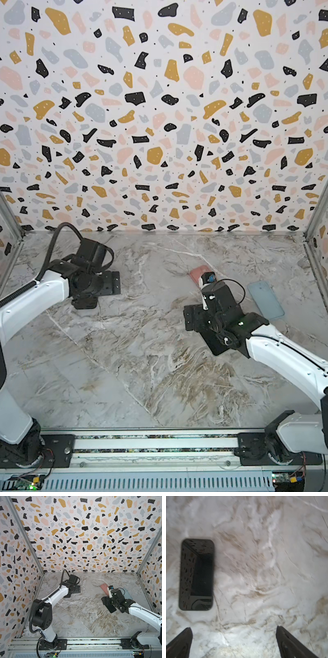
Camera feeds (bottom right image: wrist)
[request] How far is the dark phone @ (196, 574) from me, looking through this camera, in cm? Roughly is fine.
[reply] About 21cm from the camera.
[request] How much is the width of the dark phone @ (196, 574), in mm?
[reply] 76mm
